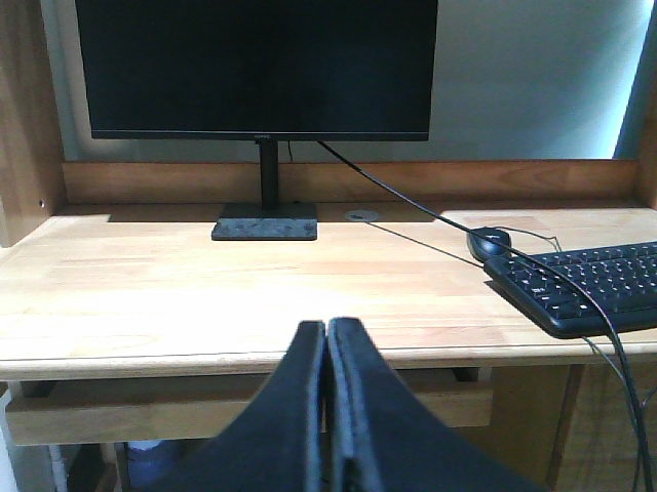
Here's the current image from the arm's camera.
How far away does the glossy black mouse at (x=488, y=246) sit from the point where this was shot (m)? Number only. 0.75
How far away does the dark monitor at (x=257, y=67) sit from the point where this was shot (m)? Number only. 0.78
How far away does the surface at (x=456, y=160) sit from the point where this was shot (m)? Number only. 1.03
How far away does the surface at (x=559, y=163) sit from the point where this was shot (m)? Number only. 1.04
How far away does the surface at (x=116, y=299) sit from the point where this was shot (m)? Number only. 0.63
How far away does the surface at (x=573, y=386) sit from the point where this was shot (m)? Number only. 0.60
